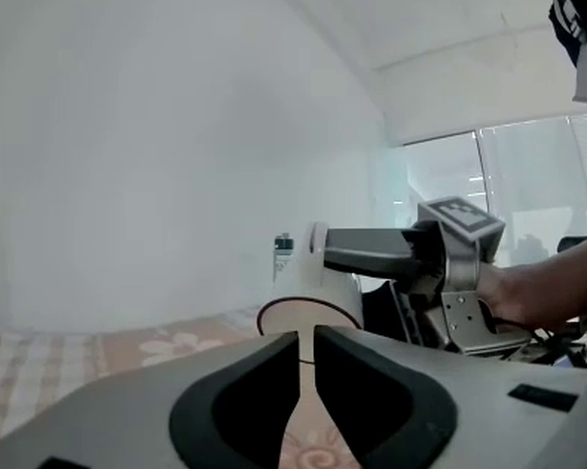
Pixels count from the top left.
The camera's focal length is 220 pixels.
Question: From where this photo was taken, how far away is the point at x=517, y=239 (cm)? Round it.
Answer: Around 205 centimeters

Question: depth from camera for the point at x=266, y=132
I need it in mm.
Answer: Around 839 millimeters

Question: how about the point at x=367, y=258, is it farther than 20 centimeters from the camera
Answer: No

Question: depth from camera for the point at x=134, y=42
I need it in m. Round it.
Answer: Around 0.44 meters

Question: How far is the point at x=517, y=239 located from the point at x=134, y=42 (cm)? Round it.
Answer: Around 372 centimeters

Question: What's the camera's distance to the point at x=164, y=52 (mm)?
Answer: Around 511 millimeters

